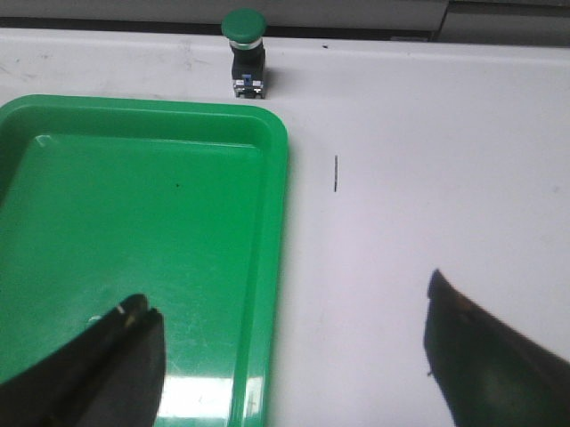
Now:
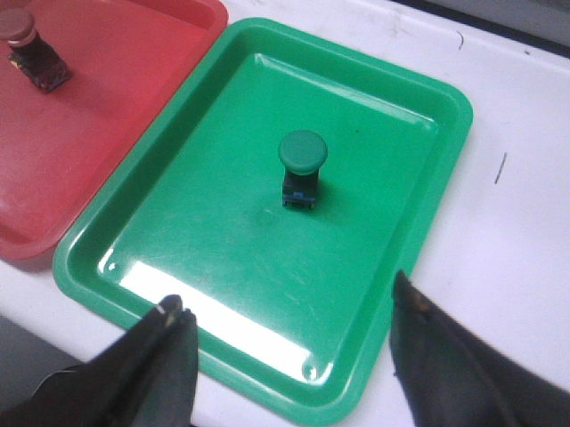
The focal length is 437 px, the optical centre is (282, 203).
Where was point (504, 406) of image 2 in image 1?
on the gripper
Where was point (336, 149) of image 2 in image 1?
[160, 212]
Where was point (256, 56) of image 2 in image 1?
[40, 138]
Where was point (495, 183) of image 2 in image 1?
[335, 191]
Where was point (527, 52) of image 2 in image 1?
[325, 46]
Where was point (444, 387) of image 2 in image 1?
on the gripper
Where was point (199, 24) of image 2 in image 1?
out of view
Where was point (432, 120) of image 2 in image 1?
[252, 146]
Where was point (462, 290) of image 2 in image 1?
[336, 318]
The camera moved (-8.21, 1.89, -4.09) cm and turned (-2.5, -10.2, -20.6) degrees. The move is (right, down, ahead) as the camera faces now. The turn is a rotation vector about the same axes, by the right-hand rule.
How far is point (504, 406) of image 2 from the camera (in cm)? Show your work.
Same point in image 1: it moves with the camera, so can't triangulate
Depth by eye ≈ 6.4 cm
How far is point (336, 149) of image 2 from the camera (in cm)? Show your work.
Same point in image 1: (160, 212)
Lens distortion: small
Corrected for the turn = (160, 212) rotated by (2.5, 10.2, 20.6) degrees = (247, 165)
Disparity in x = 247 − 336 = -89 px
Pixels from centre = 247 − 282 = -35 px
Depth = (focal length × move right − pixels from centre × move ahead) ÷ disparity = (437 × (-8.21) − (-35) × (-4.09)) ÷ (-89) = (-3587.77 − 143.15) ÷ (-89) = -3730.92 ÷ (-89) = 41.9 cm
